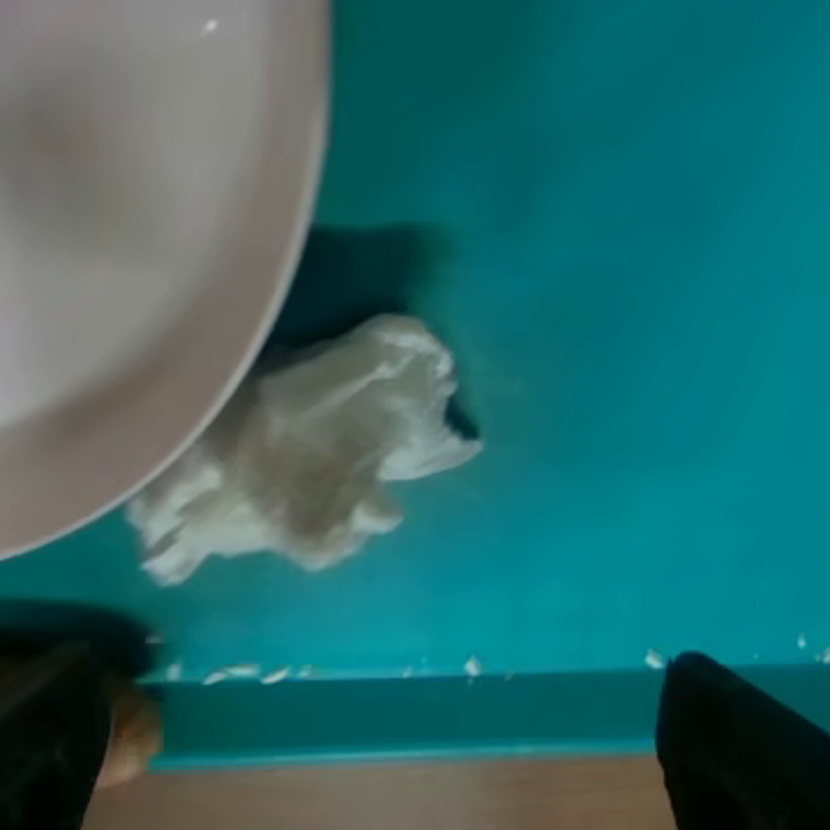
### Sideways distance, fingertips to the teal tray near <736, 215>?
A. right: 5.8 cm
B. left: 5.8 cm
A. right: 5.8 cm

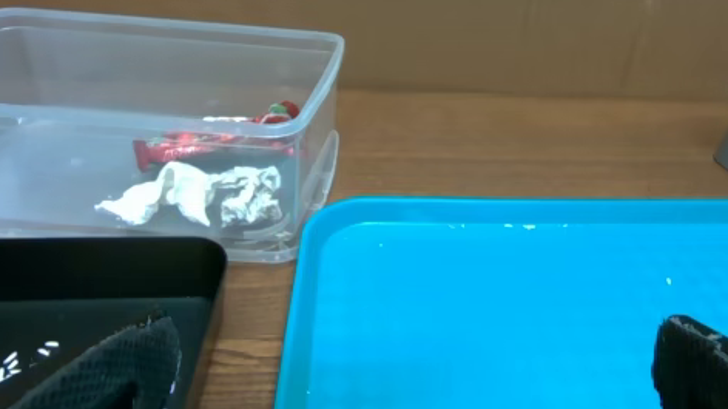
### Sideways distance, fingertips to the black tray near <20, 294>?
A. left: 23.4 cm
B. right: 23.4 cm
A. left: 23.4 cm

